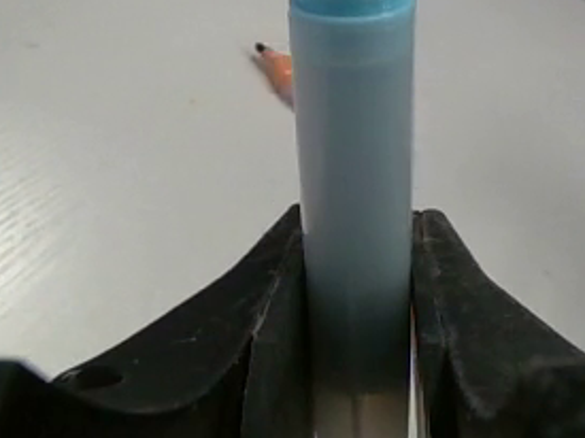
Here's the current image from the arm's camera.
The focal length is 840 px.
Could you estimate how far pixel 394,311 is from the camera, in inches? Depth: 3.8 in.
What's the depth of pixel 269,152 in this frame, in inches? It's roughly 16.1 in from the lens.
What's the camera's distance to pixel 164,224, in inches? The camera is 14.3 in from pixel 164,224.
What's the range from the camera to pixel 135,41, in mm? That's 405 mm.
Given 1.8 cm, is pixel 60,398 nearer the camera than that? no
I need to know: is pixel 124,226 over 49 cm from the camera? no
